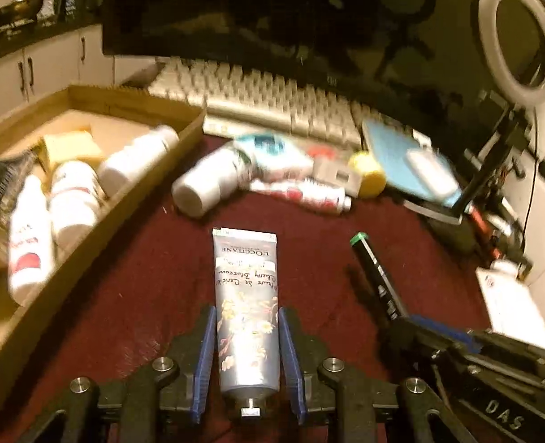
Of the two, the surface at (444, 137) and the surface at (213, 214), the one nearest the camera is the surface at (213, 214).
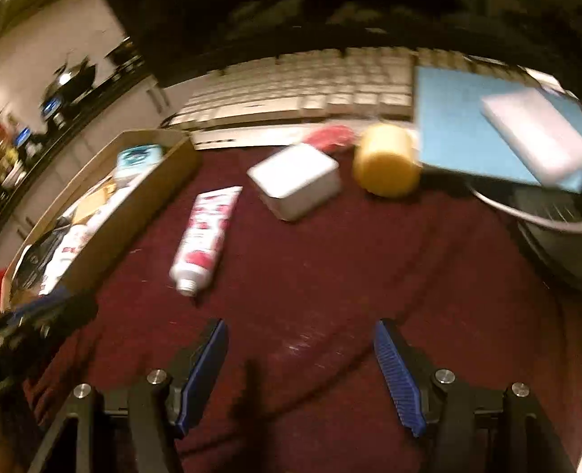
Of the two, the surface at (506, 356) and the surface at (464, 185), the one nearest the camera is the surface at (506, 356).
